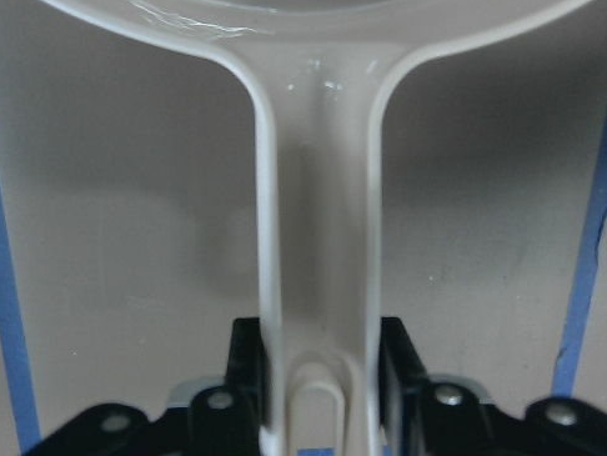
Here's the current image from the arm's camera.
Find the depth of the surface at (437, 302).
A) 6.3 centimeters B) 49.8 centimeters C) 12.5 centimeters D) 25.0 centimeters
D) 25.0 centimeters
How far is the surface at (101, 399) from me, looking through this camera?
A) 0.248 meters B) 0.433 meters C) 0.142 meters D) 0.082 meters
A) 0.248 meters
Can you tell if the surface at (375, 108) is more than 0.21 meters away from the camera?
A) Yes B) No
B) No
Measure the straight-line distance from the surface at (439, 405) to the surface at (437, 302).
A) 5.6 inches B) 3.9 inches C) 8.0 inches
A) 5.6 inches
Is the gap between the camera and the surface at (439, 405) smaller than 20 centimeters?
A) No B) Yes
B) Yes
